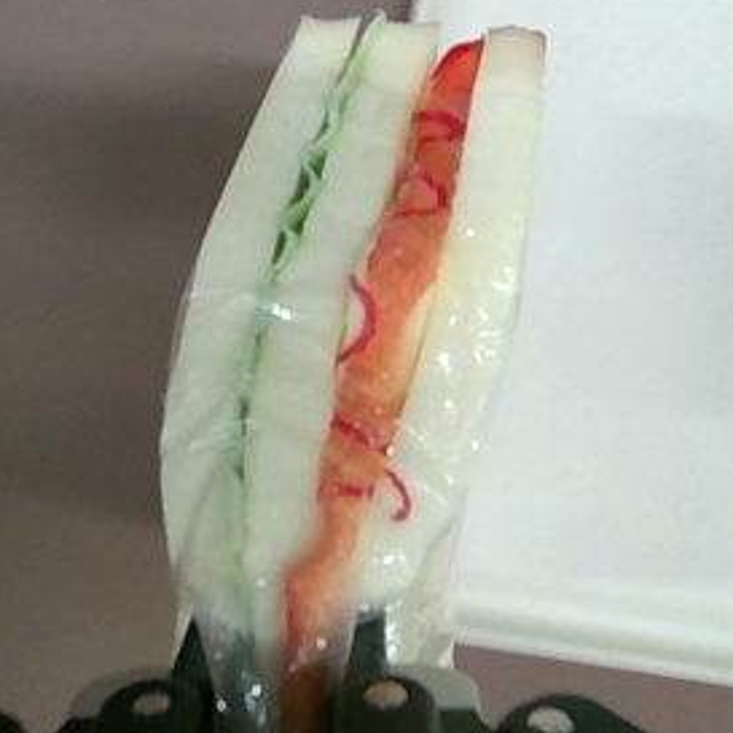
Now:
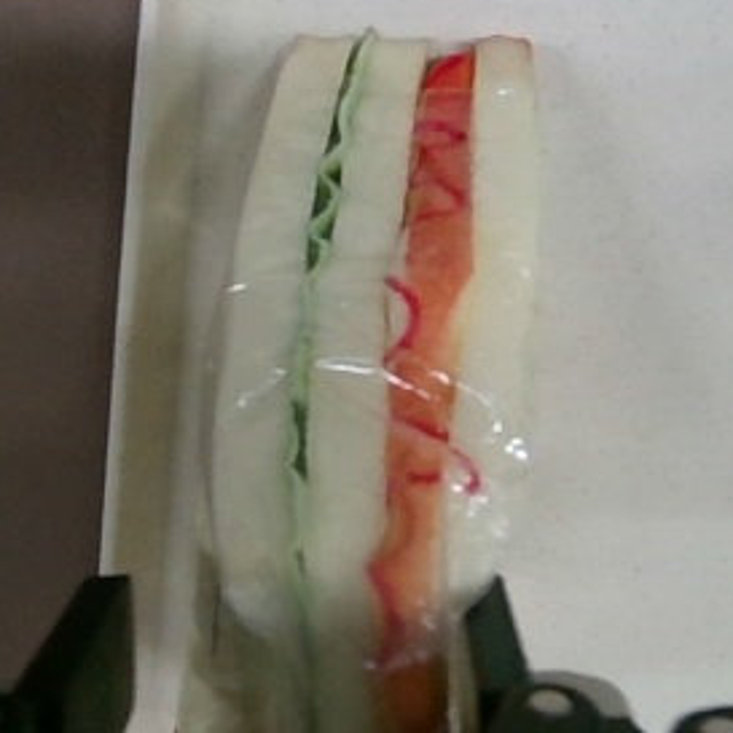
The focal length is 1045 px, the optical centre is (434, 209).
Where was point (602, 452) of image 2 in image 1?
[671, 369]
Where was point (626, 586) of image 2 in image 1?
[681, 464]
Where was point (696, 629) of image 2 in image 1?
[727, 497]
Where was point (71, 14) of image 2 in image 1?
hidden
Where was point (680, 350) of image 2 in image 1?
[727, 302]
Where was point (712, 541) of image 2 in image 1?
out of view
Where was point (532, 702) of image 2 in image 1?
on the gripper
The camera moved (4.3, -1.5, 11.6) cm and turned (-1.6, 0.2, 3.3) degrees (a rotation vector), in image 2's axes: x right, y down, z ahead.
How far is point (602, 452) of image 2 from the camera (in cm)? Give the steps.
Same point in image 1: (671, 369)
Lens distortion: small
Corrected for the turn = (671, 369) rotated by (1.6, -0.2, -3.3) degrees = (674, 325)
Shift in y = 325 - 452 = -127 px
Pixels from centre = 325 - 209 = 116 px
Depth = (focal length * move down - pixels from centre * move ahead) / shift = (1045 * (-1.5) - 116 * 11.6) / (-127) = (-1567.5 - 1345.6) / (-127) = -2913.1 / (-127) = 22.9 cm
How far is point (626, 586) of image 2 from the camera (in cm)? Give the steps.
Same point in image 1: (681, 464)
Lens distortion: small
Corrected for the turn = (681, 464) rotated by (1.6, -0.2, -3.3) degrees = (689, 419)
Shift in y = 419 - 586 = -167 px
Pixels from centre = 419 - 209 = 210 px
Depth = (focal length * move down - pixels from centre * move ahead) / shift = (1045 * (-1.5) - 210 * 11.6) / (-167) = (-1567.5 - 2436) / (-167) = -4003.5 / (-167) = 24.0 cm
